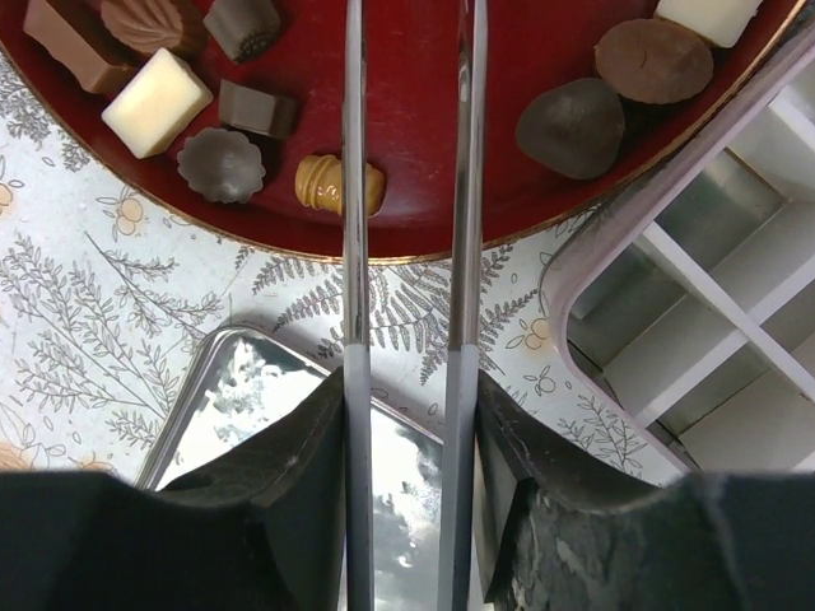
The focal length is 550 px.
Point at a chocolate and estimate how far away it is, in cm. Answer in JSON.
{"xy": [653, 57], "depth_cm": 17.2}
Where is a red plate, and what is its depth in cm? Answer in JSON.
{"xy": [545, 32], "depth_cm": 18.9}
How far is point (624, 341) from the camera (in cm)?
21.3
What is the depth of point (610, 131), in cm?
17.8
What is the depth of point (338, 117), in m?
0.206
